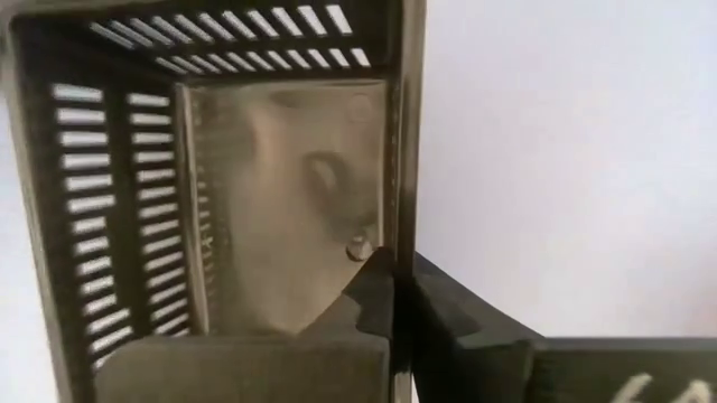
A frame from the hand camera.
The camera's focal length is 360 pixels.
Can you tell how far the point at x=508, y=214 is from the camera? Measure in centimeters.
16.3 cm
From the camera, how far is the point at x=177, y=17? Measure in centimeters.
11.3 cm
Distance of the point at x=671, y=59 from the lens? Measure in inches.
6.4 in
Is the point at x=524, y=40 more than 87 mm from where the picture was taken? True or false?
true
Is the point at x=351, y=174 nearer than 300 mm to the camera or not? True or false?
true
